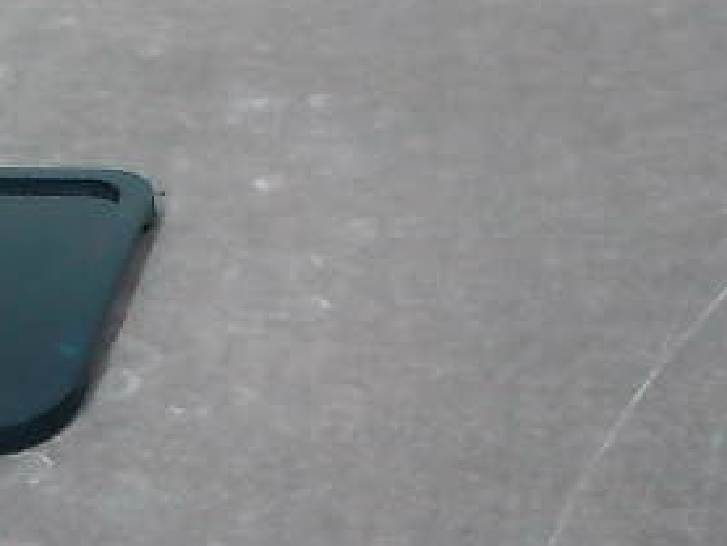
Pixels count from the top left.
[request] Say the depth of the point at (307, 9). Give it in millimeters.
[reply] 639 millimeters
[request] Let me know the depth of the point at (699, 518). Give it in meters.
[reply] 0.303 meters
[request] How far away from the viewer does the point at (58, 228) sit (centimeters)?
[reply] 41.9 centimeters
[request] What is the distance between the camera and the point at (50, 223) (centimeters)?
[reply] 42.3 centimeters
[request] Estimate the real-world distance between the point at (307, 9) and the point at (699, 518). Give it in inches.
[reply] 16.1 inches
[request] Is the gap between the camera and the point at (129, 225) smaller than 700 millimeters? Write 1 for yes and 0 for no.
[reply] 1
